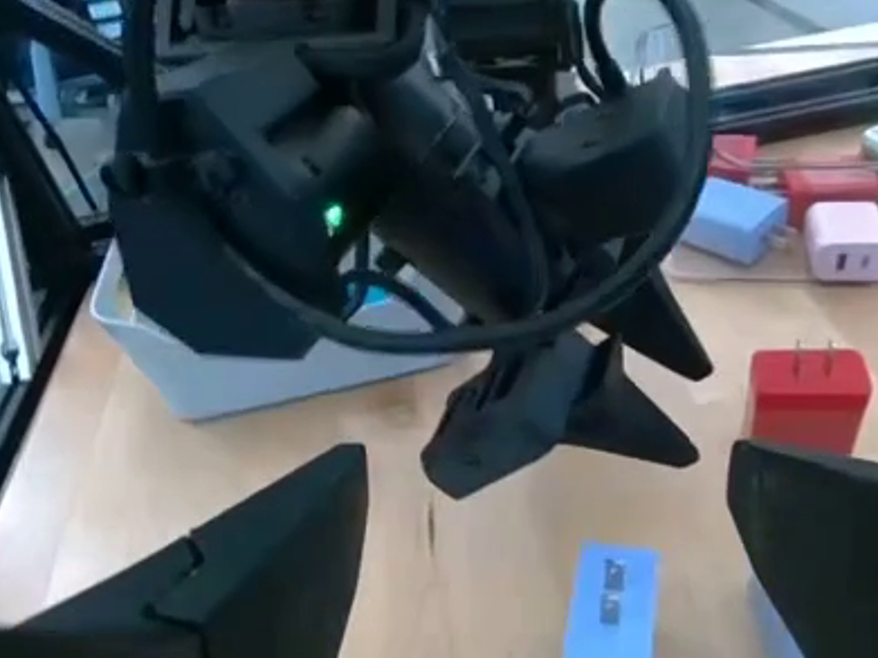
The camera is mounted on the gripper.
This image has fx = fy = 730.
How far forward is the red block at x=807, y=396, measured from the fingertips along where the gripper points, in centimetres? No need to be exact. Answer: Roughly 18 centimetres.
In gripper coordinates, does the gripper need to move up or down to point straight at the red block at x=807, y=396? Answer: In the gripper frame, the vertical direction toward the red block at x=807, y=396 is down.
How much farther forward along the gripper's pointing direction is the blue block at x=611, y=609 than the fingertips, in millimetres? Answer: 101 millimetres from the fingertips.
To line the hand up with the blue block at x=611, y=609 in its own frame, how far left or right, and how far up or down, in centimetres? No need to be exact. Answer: Move 3 centimetres to the right and 11 centimetres down.
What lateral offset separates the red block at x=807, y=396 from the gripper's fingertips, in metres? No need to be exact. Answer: Maybe 0.12 metres to the right.
